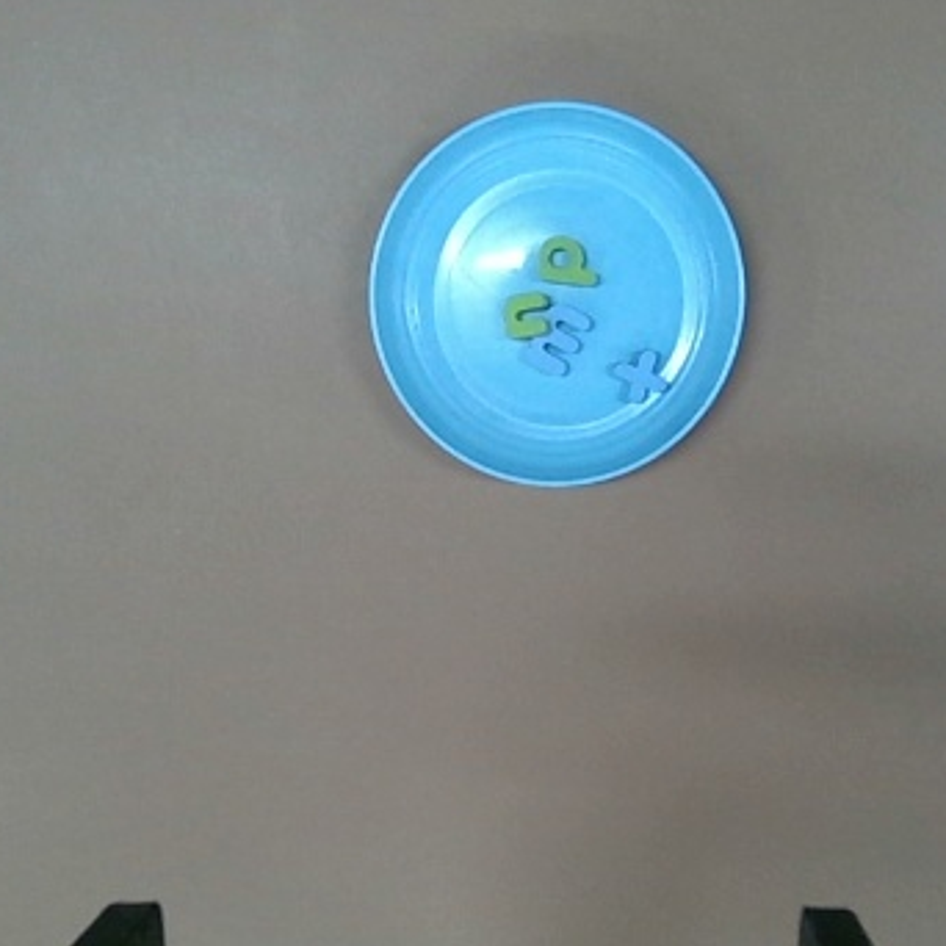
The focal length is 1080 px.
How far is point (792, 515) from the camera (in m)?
0.617
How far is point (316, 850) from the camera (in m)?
0.676
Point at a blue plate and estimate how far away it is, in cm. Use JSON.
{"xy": [554, 300], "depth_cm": 58.7}
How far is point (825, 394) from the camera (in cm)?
60.0
